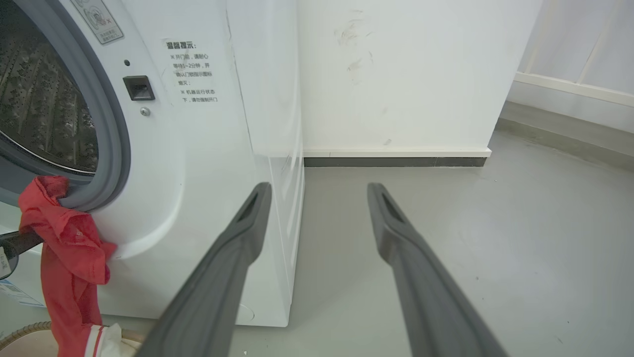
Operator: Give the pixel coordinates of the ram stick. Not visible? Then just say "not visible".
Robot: not visible
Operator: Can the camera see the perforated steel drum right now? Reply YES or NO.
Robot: YES
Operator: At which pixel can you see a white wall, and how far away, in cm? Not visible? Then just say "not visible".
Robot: (396, 75), 75.8 centimetres
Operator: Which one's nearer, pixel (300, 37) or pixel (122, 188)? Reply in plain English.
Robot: Pretty sure it's pixel (122, 188).
